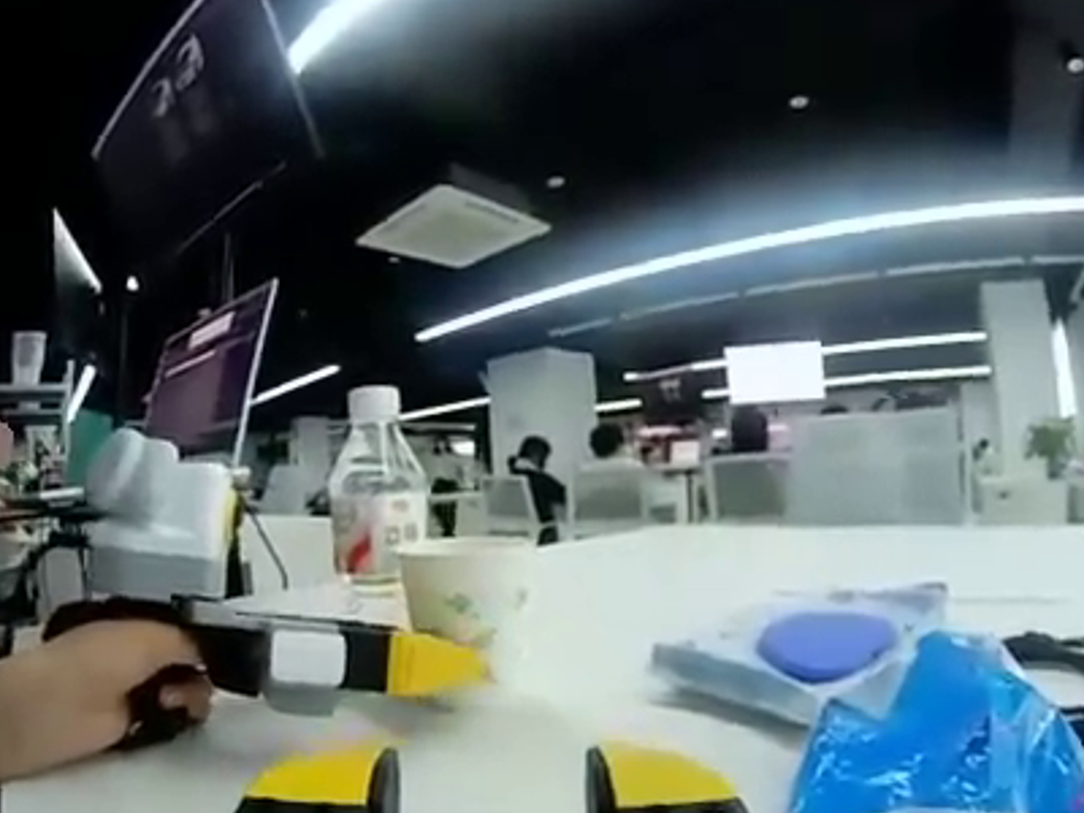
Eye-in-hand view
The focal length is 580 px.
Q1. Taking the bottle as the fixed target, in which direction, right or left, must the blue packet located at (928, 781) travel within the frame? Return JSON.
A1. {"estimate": "left"}

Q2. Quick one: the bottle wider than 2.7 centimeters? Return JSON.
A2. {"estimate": true}

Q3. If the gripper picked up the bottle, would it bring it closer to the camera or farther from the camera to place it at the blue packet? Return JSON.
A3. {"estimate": "closer"}

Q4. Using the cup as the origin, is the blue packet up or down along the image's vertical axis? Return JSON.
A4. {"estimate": "down"}

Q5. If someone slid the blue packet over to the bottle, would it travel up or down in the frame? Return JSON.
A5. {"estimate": "up"}

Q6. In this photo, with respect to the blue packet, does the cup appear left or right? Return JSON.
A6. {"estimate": "left"}

